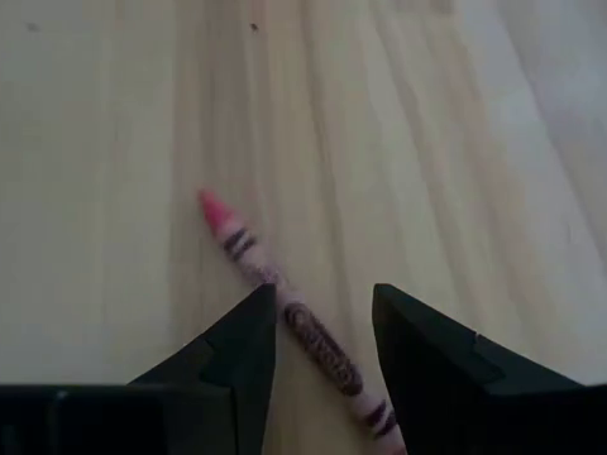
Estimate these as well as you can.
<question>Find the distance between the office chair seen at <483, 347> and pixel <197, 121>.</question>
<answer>I can't spot any office chair.</answer>
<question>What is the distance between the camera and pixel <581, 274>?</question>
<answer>141 mm</answer>
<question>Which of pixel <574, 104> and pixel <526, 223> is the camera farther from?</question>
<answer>Pixel <574, 104></answer>
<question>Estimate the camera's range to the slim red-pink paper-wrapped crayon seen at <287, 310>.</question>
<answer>118 mm</answer>
